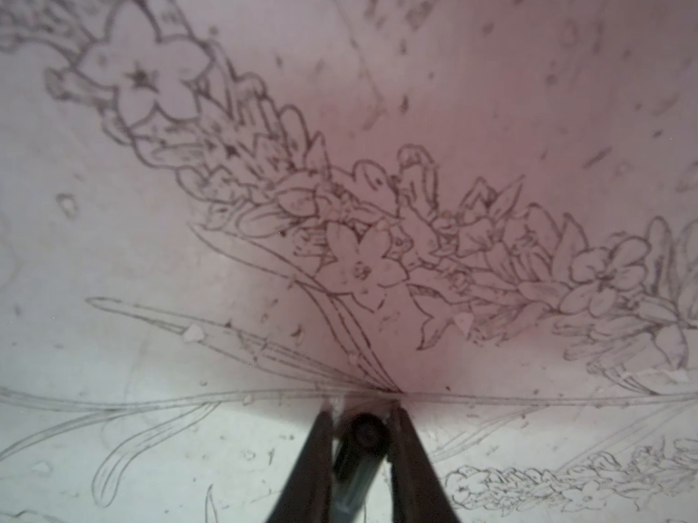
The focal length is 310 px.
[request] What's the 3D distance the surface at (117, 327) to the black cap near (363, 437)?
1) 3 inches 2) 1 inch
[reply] 1)
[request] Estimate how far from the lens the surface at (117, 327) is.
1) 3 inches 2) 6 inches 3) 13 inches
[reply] 1)
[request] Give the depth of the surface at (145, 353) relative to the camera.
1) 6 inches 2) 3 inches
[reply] 2)
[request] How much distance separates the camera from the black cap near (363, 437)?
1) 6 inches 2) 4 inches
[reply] 2)
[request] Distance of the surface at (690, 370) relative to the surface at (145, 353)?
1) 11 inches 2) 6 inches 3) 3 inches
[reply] 2)
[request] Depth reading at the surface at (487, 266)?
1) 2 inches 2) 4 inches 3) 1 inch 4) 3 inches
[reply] 4)
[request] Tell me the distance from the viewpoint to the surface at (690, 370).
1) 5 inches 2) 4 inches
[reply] 2)
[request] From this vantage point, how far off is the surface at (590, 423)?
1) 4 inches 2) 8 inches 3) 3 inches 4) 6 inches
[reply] 1)
